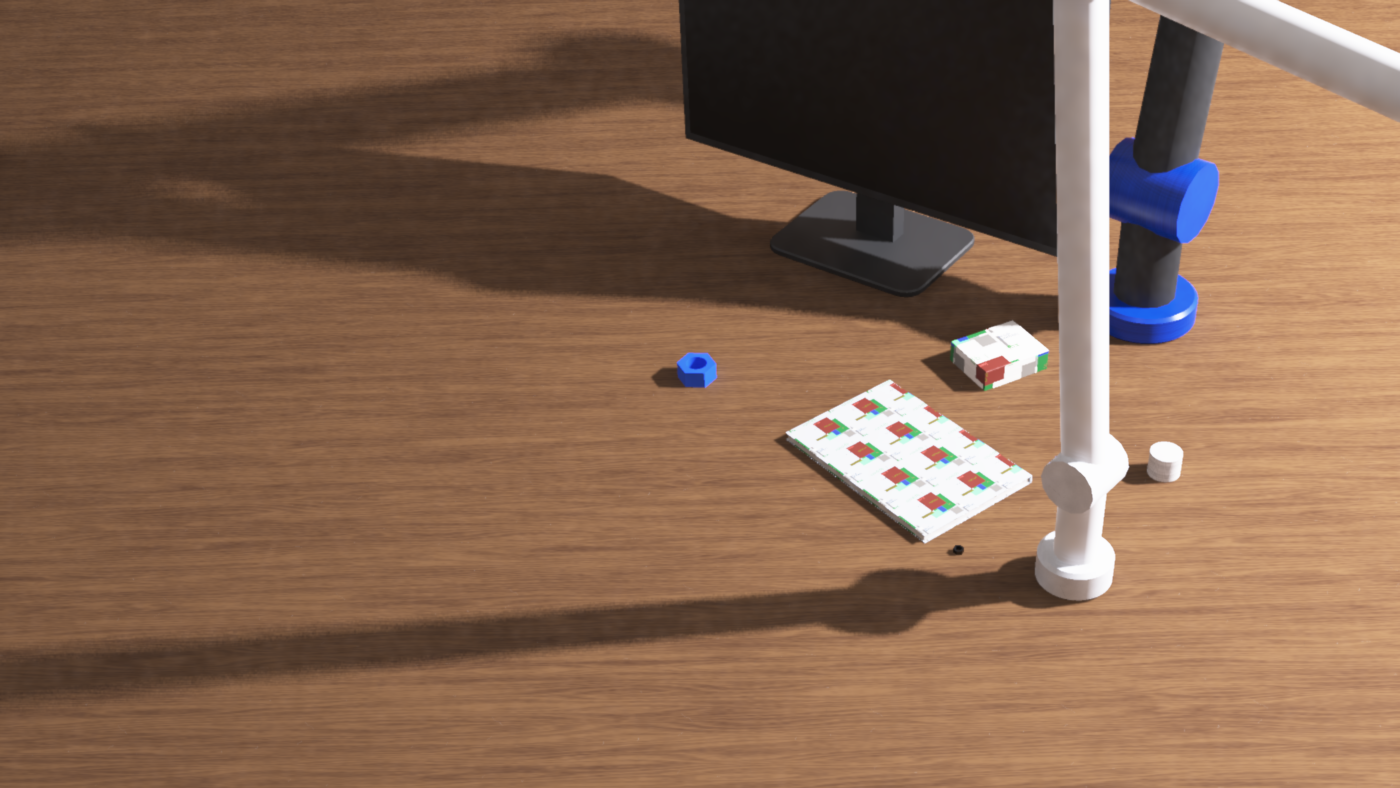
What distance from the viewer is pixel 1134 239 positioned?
207.3cm

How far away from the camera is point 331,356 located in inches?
85.20

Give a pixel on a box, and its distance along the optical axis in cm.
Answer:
(999, 355), 206.7 cm

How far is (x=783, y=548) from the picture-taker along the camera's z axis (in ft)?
6.100

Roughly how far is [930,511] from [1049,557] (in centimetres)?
14.9

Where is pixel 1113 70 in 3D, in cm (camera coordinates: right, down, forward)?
(60.3, -47.2, 267.2)

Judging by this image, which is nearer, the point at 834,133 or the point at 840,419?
the point at 840,419

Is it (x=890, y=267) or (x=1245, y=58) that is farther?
(x=1245, y=58)

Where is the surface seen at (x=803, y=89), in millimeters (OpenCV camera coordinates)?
(127, -373, 2246)

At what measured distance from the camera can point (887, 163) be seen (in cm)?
222.6

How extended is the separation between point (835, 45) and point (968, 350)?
406mm

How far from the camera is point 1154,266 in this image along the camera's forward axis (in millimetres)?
2083

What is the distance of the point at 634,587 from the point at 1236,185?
106.6cm

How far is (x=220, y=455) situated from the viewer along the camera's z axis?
79.50 inches

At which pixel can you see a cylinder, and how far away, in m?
(1164,462), 1.904 m

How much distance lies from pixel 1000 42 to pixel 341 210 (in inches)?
36.00

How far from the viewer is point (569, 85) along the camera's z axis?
106.33 inches

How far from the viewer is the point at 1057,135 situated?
1.538m

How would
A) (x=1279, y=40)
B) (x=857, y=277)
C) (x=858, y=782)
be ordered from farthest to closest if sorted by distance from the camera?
(x=857, y=277)
(x=858, y=782)
(x=1279, y=40)
